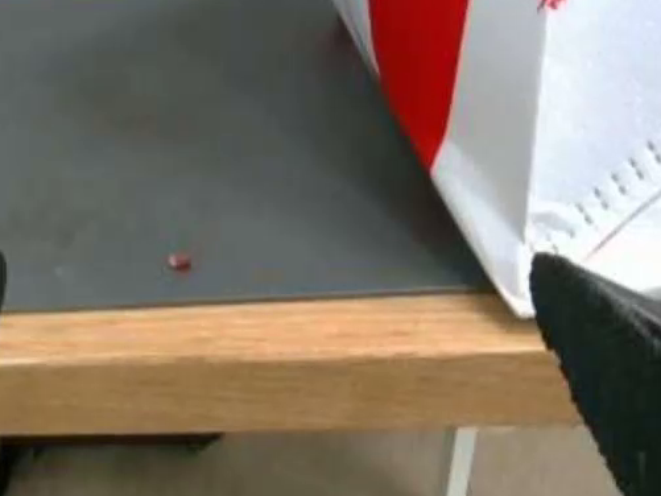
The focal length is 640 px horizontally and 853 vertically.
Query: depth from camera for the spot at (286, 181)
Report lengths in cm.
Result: It's roughly 28.6 centimeters from the lens.
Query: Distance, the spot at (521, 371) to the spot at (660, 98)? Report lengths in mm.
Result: The distance is about 75 millimeters.
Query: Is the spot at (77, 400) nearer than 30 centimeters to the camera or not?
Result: yes
